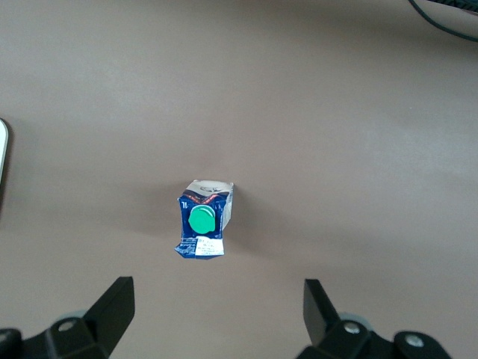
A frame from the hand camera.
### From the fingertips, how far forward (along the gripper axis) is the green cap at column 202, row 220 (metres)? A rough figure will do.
0.17 m

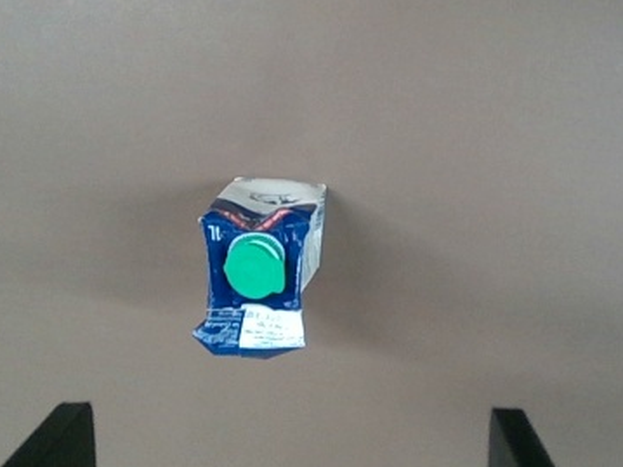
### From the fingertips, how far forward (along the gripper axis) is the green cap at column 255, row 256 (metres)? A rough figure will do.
0.17 m

